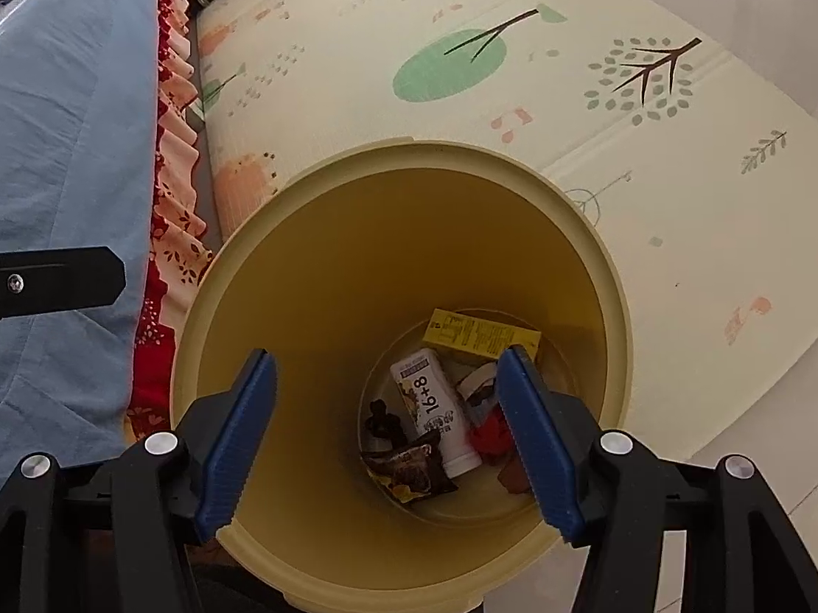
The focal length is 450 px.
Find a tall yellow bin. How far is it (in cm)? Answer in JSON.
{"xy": [311, 262], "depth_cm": 36.4}
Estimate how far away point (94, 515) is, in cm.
6.0
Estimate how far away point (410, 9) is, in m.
0.869
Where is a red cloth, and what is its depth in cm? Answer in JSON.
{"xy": [488, 435], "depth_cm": 39.5}
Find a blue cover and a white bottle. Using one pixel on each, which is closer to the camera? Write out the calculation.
Blue cover: at (16, 114), depth: about 34.7 cm
White bottle: at (432, 406), depth: about 42.2 cm
Compare the depths: 34.7 < 42.2
Closer to the camera: blue cover
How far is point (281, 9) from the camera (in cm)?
112.8
